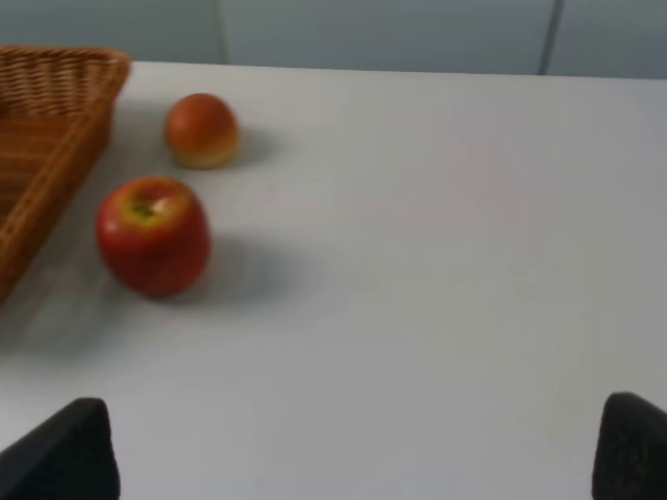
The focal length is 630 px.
**Which one is deeper in the image, the wicker basket at (42, 135) or the red apple at (155, 235)?**
the wicker basket

**Which one is deeper in the image, pixel (241, 93) or the small orange-red round fruit at (203, 131)?**
pixel (241, 93)

**Which one is deeper in the image, pixel (444, 107) or pixel (181, 291)?**
pixel (444, 107)

**Depth to pixel (172, 271), please.**
441 millimeters

**Which one is closer up, pixel (39, 231) or pixel (356, 369)?**
pixel (356, 369)

**Tell me the distance from the camera to pixel (96, 297).**
477 millimeters

